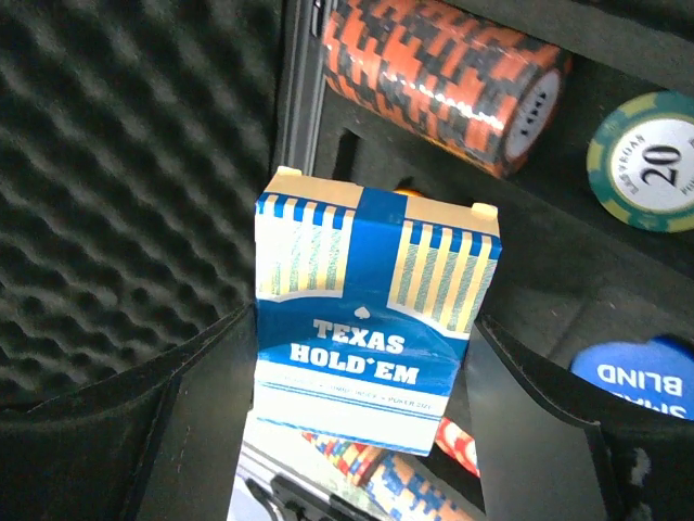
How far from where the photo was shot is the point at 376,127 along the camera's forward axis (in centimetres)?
17.0

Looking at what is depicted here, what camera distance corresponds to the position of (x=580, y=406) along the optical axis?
0.229 feet

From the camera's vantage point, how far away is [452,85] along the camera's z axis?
12.6 cm

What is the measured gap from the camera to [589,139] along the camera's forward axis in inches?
5.42

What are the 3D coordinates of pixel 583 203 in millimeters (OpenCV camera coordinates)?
(73, -18, 140)

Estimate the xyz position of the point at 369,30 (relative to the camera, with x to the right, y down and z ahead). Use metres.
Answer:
(0.007, -0.068, 0.138)

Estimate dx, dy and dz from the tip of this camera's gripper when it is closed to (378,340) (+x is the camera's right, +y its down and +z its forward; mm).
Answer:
(5, 6, -10)

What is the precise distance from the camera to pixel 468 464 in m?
0.23

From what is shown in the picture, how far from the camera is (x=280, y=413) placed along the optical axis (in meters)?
0.17

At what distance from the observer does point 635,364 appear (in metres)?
0.16

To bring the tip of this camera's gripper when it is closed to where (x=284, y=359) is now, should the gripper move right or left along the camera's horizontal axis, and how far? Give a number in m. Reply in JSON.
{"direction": "left", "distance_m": 0.025}

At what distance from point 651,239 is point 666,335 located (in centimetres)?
4.0

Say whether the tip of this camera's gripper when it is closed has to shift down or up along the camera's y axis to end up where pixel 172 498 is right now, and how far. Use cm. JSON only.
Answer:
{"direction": "down", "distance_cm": 2.4}

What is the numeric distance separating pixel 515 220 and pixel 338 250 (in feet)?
0.20

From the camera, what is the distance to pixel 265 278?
13.4 cm

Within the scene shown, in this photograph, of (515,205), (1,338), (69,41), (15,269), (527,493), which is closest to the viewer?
(527,493)

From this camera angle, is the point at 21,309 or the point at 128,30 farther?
the point at 21,309

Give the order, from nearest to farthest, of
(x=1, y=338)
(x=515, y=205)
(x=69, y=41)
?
(x=515, y=205) < (x=69, y=41) < (x=1, y=338)

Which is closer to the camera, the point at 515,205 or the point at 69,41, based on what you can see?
the point at 515,205

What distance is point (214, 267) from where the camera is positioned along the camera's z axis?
259 mm

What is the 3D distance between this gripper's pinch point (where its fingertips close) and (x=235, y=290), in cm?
14.1

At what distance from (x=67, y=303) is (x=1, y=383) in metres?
0.07

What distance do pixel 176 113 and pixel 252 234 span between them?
0.07m

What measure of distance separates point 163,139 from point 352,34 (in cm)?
10.5

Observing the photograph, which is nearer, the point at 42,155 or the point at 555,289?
the point at 555,289

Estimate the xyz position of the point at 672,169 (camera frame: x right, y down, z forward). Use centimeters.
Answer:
(9.0, -2.5, 12.2)

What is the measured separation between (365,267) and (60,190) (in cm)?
15.9
